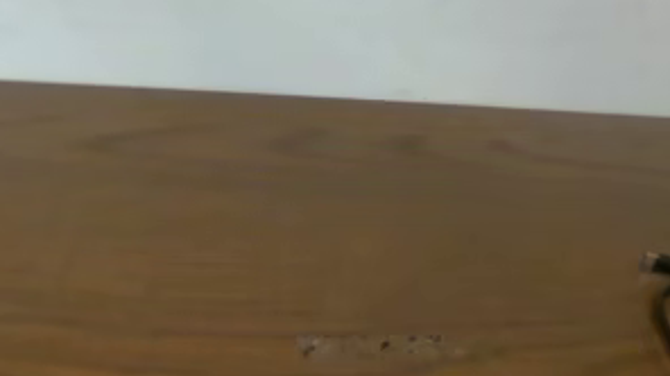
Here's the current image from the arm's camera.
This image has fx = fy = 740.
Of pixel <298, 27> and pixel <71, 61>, pixel <71, 61> is lower.
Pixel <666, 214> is 0.0 centimetres above the work surface.
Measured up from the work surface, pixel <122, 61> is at 2.3 centimetres.
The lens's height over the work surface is 24.8 centimetres.
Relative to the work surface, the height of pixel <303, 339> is 0.0 centimetres.
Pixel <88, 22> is 5.4 centimetres above the work surface.
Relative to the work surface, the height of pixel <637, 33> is 7.1 centimetres.
